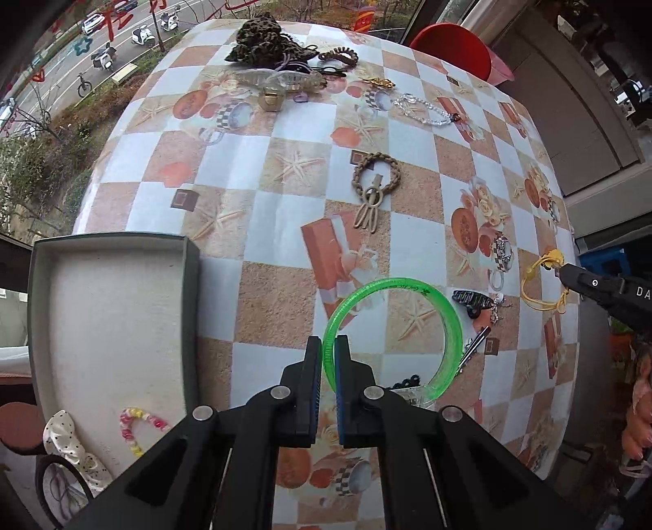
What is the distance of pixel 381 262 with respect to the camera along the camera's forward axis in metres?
0.227

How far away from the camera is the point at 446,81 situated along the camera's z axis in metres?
0.310

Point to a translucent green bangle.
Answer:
[452, 326]

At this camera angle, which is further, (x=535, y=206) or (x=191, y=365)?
(x=535, y=206)

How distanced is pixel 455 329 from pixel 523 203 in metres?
0.311

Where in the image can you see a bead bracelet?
[136,426]

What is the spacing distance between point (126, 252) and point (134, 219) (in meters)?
0.034

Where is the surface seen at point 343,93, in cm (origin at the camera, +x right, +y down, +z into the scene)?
(1.8, -23.4, 25.5)

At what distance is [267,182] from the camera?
218 mm

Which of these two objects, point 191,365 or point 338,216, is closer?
point 191,365

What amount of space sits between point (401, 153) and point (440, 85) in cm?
22.1

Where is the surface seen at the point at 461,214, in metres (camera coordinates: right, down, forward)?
(0.154, -0.074, 0.256)

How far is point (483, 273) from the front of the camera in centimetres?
25.0

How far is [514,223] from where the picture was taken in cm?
27.5

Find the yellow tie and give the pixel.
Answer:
[542,281]

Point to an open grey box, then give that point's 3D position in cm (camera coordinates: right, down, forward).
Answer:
(191, 294), at (-10.4, 1.2, 17.1)

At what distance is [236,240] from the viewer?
20.5 centimetres

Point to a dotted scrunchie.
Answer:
(69, 444)

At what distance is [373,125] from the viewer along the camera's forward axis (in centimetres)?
25.3

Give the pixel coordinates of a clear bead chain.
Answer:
[424, 109]

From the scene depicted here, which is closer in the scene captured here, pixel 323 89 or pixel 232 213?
pixel 232 213

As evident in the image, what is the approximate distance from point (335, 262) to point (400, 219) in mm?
81

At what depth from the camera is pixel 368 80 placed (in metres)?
0.265
